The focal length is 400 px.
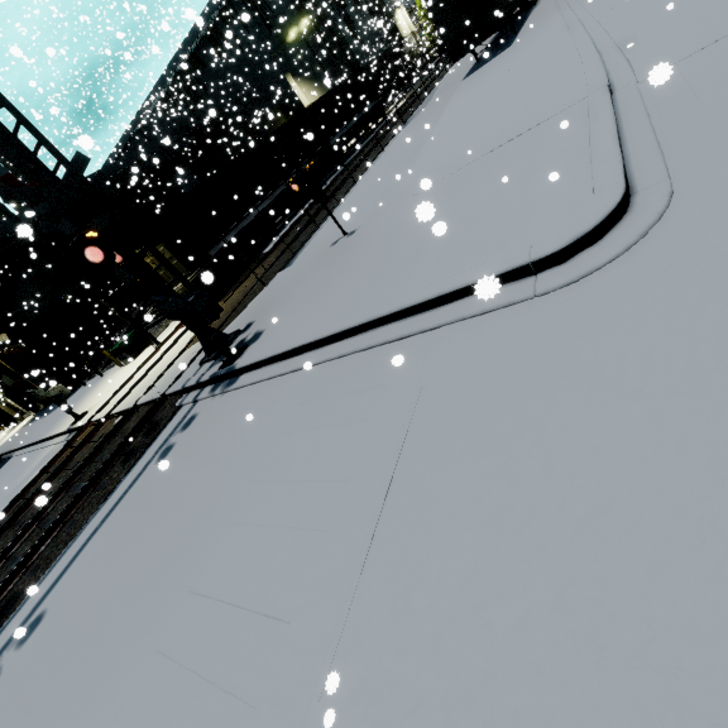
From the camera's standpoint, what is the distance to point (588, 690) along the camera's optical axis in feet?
7.04

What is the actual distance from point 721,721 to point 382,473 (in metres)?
2.76

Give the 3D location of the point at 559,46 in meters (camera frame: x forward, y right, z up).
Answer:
(12.50, 6.14, 10.02)

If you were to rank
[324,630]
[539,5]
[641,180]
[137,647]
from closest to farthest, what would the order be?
[324,630], [137,647], [641,180], [539,5]

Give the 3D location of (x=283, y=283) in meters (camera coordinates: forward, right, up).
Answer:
(12.15, -2.44, 2.45)

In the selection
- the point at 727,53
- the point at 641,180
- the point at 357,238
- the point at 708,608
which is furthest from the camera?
the point at 357,238

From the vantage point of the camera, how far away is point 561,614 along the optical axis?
7.99ft

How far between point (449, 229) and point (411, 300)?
2046mm

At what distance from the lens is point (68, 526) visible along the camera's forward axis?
8701 mm

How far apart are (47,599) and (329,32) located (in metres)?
56.0

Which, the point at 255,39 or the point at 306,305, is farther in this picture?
the point at 255,39

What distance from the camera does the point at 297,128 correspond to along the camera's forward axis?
81.4ft

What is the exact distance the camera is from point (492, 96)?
13191mm

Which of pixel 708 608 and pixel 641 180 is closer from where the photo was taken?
pixel 708 608

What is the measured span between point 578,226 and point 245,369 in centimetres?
676

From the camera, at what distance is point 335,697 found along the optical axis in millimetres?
2907

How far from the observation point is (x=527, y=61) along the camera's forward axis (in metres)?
13.9

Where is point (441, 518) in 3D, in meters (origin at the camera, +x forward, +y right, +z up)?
(3.38, 0.64, -1.27)

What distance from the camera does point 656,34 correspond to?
8620 mm

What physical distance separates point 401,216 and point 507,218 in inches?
157

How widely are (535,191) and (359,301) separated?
3.29 m

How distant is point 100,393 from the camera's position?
59.5 ft

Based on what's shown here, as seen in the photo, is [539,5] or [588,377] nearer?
[588,377]
